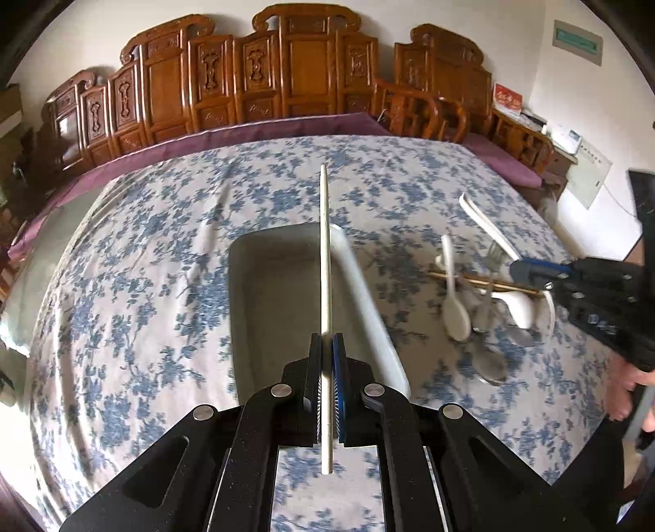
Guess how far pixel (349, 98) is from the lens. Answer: approximately 101.5 centimetres
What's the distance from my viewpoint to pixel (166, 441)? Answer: approximately 4.8 centimetres
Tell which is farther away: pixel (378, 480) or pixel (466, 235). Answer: pixel (466, 235)
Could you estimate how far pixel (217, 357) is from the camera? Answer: approximately 22.5 centimetres
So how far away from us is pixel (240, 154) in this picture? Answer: approximately 49.8 centimetres
